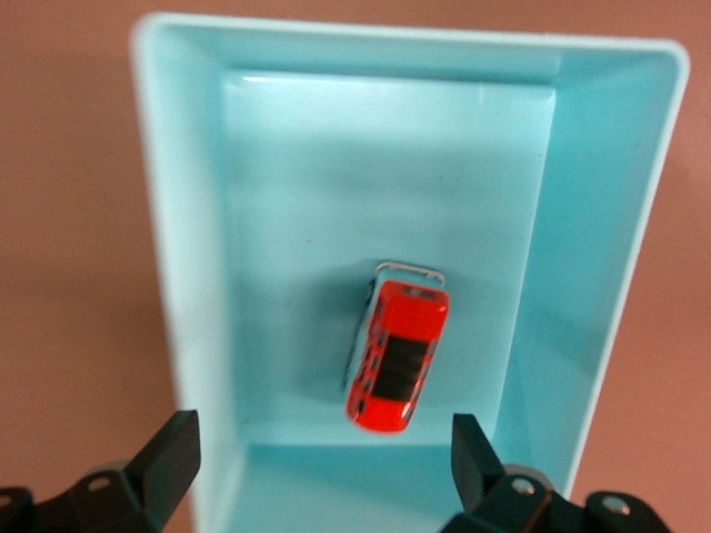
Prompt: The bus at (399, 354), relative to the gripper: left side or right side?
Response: right

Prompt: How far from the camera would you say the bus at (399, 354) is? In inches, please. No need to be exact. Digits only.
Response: 11

